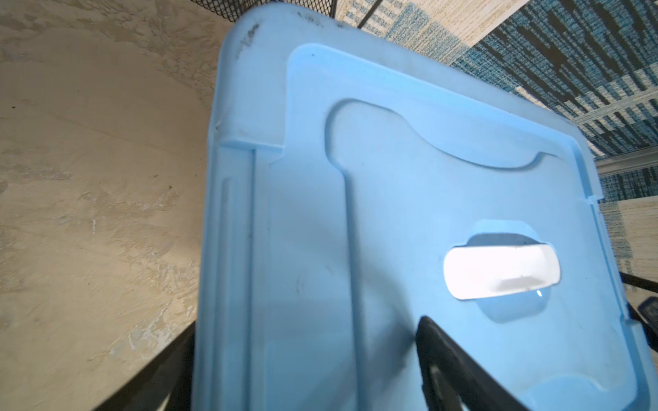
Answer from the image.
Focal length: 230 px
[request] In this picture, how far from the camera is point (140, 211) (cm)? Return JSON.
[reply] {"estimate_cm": 21.2}
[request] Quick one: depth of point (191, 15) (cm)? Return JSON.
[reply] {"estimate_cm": 27.3}
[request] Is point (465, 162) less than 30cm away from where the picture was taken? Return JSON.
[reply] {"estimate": true}
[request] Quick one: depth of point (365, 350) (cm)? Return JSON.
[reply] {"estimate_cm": 8.5}
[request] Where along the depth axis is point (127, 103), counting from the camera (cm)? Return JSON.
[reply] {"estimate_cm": 22.6}
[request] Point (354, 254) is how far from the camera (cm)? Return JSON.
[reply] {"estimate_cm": 9.3}
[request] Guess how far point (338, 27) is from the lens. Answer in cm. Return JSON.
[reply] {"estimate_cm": 11.3}
